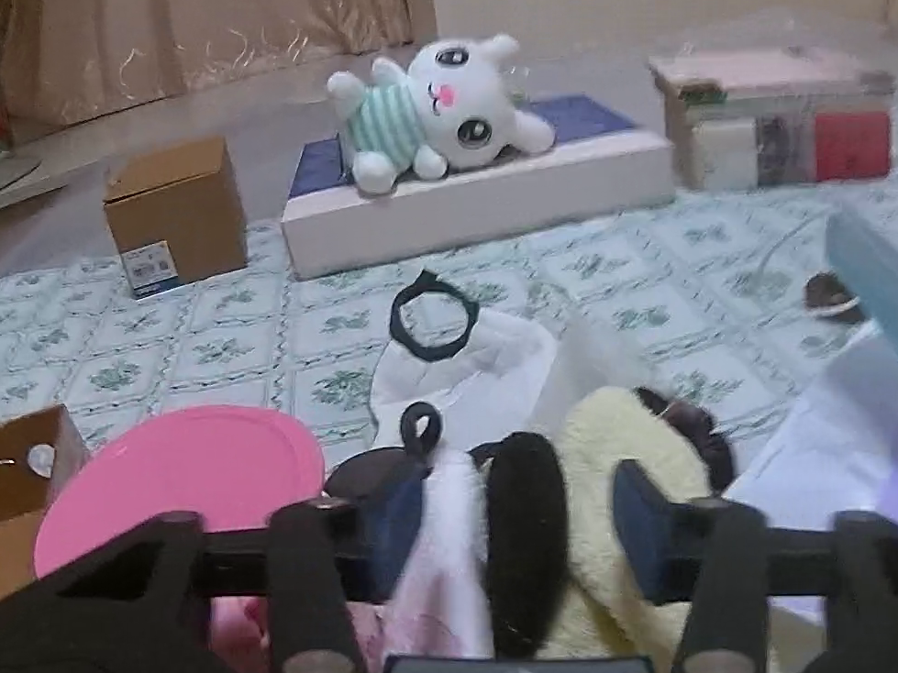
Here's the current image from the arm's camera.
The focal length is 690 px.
If you scatter-plot the objects' pixel coordinates on matplotlib's default y-up axes without inverting them, which of the white plush bunny or the pink lid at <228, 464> is plotted higher? Format: JSON
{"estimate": "the pink lid"}
Suppose the planner mirrors the frame horizontally. Which side, left or right, holds the pink lid? Format: JSON
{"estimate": "right"}
Which way should the camera pan to bring the pink lid to the centre of the view, right or left? Format: JSON
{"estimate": "left"}
To tow the cardboard box at <172, 207> closer to the centre of the photo, which side of it should the rope be tied to, left or right? Format: JSON
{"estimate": "right"}
Starting at the middle of the photo, does the path to the cardboard box at <172, 207> head towards or away from the right border? Format: JSON
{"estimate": "away from"}
